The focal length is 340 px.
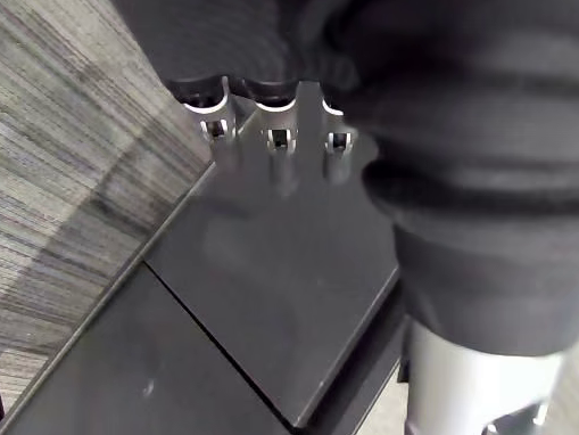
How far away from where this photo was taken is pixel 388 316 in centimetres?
26.8

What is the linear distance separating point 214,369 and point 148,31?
31.8 cm

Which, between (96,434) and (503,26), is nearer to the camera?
(503,26)

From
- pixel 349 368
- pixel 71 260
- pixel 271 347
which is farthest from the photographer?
pixel 71 260

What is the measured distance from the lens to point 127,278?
1.587ft

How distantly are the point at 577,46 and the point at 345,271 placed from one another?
11.09 inches

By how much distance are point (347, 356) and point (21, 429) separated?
0.428 meters

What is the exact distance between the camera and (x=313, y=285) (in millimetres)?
320

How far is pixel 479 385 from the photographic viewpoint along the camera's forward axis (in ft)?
0.193

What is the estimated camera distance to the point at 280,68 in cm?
7.6

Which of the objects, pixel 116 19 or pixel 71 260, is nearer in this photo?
pixel 116 19

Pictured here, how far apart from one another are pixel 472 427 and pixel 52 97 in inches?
27.19

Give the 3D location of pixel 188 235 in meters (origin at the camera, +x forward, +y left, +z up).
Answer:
(0.459, 0.128, -0.023)

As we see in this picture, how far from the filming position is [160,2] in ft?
0.216

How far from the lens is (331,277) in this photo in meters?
0.314

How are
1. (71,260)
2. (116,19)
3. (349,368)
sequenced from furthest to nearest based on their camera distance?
(71,260) → (116,19) → (349,368)

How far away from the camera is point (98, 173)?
661 millimetres

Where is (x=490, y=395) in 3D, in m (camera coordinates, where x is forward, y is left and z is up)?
(0.059, -0.037, -0.033)

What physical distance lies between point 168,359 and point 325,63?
37.5 centimetres

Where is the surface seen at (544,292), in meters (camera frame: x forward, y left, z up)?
(0.049, -0.039, -0.012)

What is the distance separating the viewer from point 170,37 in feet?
0.248

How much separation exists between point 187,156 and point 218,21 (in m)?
0.719

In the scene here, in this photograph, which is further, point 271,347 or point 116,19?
point 116,19
